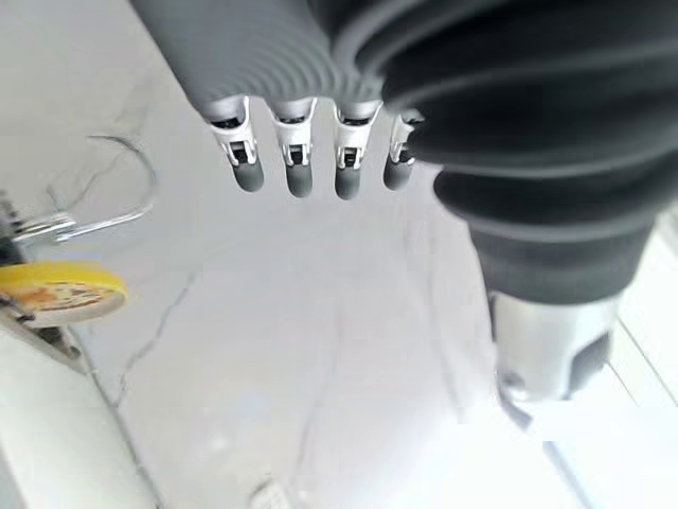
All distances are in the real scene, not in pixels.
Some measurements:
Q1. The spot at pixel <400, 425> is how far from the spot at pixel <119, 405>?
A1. 70.5 cm

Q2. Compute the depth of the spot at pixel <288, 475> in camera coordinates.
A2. 78.2 cm

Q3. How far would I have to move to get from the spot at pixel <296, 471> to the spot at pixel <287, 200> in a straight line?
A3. 78.6 cm

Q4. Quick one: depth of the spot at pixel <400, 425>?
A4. 95.0 cm

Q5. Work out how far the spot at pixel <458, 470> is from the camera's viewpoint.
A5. 97.1 cm

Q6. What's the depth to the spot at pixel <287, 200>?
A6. 110.1 cm

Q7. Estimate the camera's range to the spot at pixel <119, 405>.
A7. 69.7 cm

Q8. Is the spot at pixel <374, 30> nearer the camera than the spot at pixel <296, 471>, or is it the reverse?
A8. the spot at pixel <374, 30>

